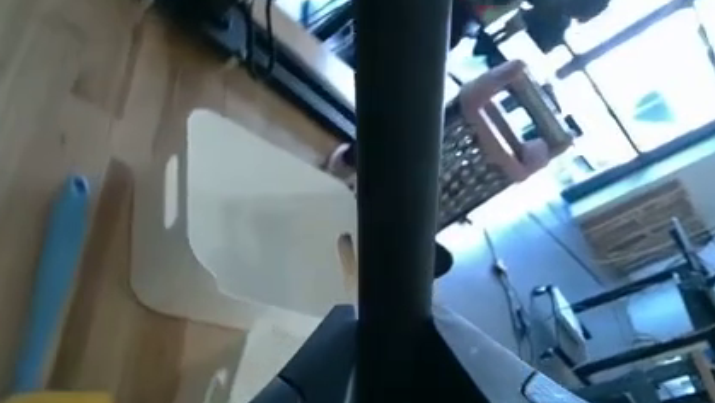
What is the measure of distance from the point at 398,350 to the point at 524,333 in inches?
136.21

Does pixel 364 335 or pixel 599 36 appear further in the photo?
pixel 599 36

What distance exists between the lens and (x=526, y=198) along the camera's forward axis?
15.149 ft

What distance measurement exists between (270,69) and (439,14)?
597 mm

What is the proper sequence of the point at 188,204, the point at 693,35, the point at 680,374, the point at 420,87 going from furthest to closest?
the point at 693,35, the point at 680,374, the point at 188,204, the point at 420,87

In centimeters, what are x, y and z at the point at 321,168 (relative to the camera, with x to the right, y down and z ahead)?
(-4.4, -4.0, 67.3)

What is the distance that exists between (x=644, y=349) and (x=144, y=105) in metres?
3.322

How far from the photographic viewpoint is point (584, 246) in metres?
5.200

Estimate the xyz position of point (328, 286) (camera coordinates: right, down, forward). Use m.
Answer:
(-0.028, 0.080, 0.518)

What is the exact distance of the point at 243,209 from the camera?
1.712 ft

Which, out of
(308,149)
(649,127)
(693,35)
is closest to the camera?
(308,149)

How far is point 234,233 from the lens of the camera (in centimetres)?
49.9

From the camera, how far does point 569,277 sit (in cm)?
448.4

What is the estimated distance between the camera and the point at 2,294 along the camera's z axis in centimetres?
31.7

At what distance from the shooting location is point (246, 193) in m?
0.513

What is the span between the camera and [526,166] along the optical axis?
1.906 ft

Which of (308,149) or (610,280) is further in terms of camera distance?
(610,280)

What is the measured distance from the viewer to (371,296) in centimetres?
8.4

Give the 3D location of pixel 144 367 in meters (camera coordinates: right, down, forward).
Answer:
(-0.146, 0.114, 0.368)

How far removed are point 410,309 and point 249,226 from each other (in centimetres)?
44.9

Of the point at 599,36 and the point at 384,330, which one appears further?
the point at 599,36

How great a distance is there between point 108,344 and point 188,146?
0.471 feet

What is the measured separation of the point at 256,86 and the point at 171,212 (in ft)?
0.980
